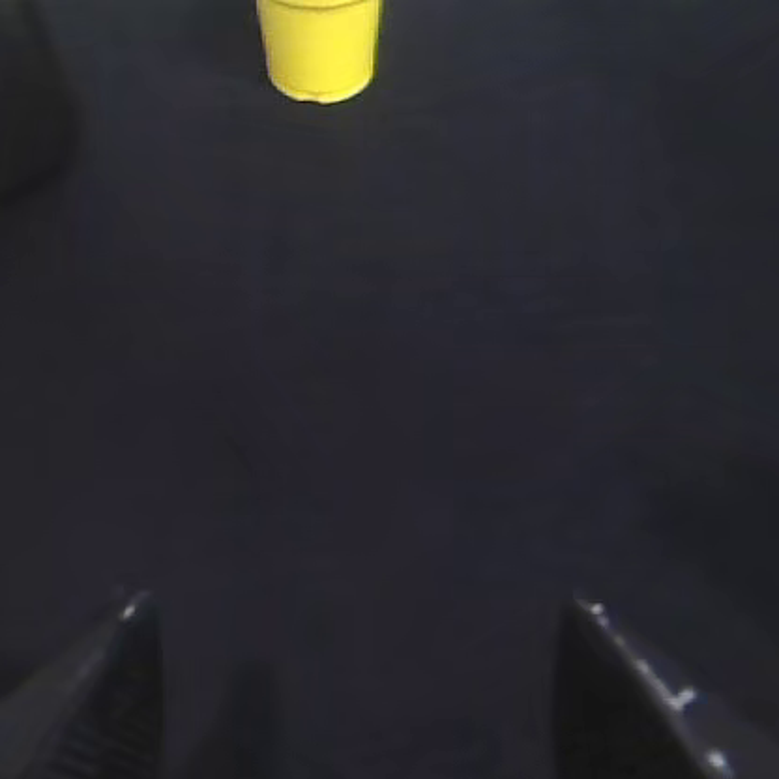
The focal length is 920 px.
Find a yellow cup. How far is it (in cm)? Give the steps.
Position in the image: (323, 42)
Edges: (266, 51), (375, 51)
Size in pixels = 375 - 266 = 109 px
Real size ~ 4.7 cm
Distance = focal length * real size / size in pixels = 920 * 4.7 / 109 = 39.7 cm
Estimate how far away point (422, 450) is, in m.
0.312
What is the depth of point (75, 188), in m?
0.381
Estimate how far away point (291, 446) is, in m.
0.313
